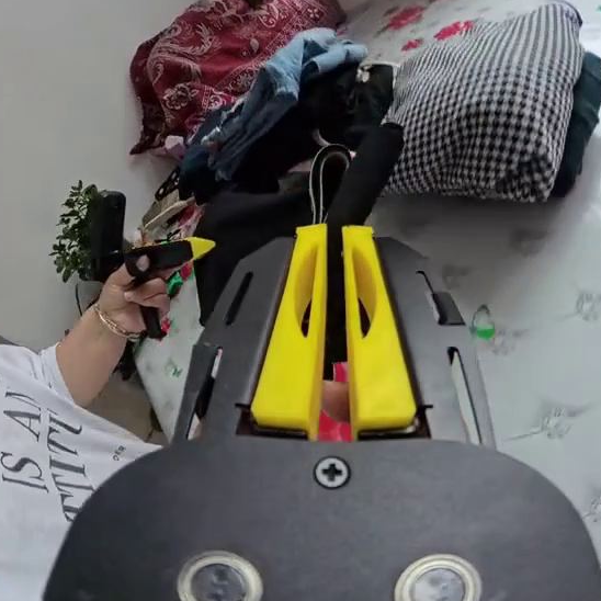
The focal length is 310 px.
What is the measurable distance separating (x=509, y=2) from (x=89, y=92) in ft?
5.873

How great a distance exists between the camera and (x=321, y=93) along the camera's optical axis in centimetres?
41.8

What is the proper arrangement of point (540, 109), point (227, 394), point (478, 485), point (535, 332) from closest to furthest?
1. point (478, 485)
2. point (227, 394)
3. point (540, 109)
4. point (535, 332)

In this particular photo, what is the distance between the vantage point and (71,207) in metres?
1.026

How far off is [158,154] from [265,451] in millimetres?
1699

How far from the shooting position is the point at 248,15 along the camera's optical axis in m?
1.008

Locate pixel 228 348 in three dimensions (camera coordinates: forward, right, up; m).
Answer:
(0.078, -0.018, -0.012)

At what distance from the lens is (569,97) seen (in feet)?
0.670

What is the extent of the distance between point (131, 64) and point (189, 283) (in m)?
1.264

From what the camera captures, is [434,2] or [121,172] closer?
[434,2]

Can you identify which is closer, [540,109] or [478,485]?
[478,485]

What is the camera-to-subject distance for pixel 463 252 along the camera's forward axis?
392mm

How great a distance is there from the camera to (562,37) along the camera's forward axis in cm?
19.2

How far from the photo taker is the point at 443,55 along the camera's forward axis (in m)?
0.306

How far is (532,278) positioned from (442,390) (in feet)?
1.170

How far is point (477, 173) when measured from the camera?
0.273m

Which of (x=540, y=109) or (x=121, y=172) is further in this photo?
(x=121, y=172)

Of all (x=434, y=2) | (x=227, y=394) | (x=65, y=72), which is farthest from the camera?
(x=65, y=72)

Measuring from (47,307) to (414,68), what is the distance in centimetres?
181.1

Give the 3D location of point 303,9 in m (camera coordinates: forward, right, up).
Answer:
(1.046, -0.010, 1.386)

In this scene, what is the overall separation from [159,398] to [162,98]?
46.22 inches

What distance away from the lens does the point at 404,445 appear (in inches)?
2.11

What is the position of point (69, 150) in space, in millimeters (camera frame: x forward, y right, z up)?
(1142, -1152, 655)
